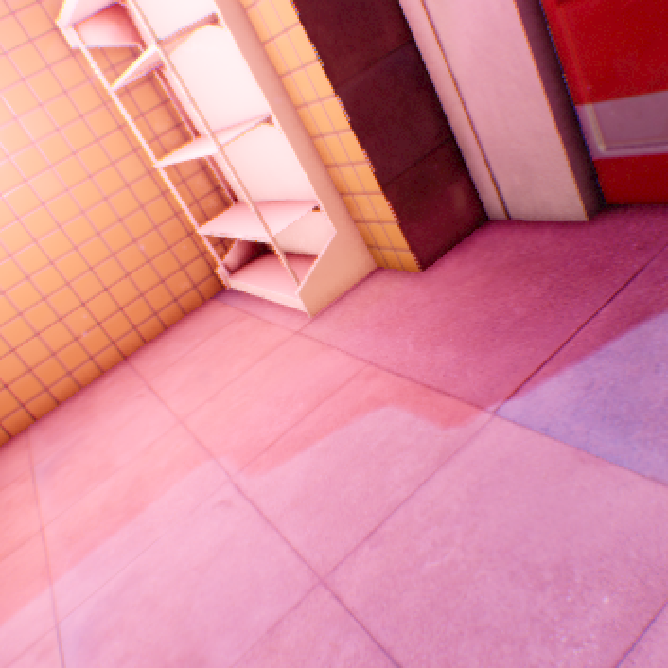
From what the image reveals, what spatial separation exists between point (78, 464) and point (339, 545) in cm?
192

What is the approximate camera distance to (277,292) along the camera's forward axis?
12.0ft

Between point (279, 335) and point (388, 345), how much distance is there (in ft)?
2.81

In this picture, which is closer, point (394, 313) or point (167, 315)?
point (394, 313)

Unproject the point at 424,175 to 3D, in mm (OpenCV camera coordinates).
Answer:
(457, -806, 3017)

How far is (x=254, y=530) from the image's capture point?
2076 mm

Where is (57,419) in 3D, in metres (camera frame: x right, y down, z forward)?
(-1.77, 0.54, 3.92)

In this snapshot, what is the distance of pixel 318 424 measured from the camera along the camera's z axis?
2418 millimetres

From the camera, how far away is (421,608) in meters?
1.53

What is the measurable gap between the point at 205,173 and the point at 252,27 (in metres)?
1.58

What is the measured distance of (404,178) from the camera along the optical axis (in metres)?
2.96

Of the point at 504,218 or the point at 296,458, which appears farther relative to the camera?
the point at 504,218

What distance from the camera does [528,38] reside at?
238 centimetres

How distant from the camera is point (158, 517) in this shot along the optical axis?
7.96 ft

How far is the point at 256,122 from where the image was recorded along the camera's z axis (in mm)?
3071

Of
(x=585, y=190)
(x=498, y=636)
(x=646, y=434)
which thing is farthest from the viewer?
(x=585, y=190)

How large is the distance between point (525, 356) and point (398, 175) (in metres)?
1.23

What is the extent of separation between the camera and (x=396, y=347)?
2.62 m

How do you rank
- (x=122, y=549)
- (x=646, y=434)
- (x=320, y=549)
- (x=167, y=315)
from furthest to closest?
1. (x=167, y=315)
2. (x=122, y=549)
3. (x=320, y=549)
4. (x=646, y=434)

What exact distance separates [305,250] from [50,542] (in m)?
2.21

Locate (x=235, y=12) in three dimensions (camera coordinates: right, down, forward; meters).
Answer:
(-0.47, -1.53, 2.82)

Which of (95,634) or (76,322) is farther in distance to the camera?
(76,322)

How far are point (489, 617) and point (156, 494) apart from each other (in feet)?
5.24
